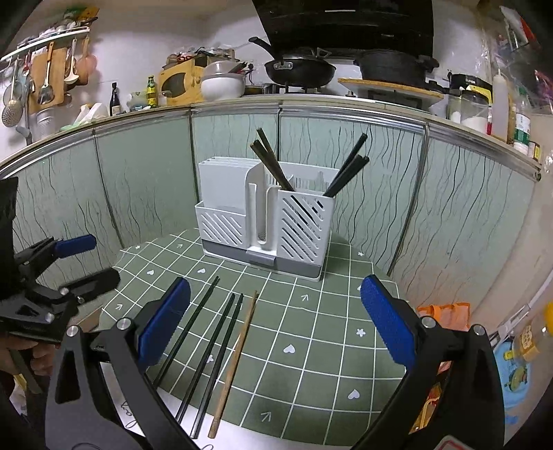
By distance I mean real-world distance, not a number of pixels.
### How much is the distance from point column 313, row 228 to point column 138, row 232?
30.4 inches

### Which is the closer of the two, point column 138, row 232 or point column 375, row 64?
point column 375, row 64

### Let me know the depth of point column 176, row 175.
34.2 inches

### Compared with point column 94, row 222, is point column 313, row 228 closer to the camera? (Y/N)
Y

### Is point column 330, row 161 located more distant from the camera compared to point column 322, row 370? (Y/N)
Y

### Taking depth into account, what's the distance between point column 375, row 64 and point column 322, row 370?
35.6 inches

### What is the true 3D distance from point column 94, row 222 to point column 330, row 161?
33.2 inches

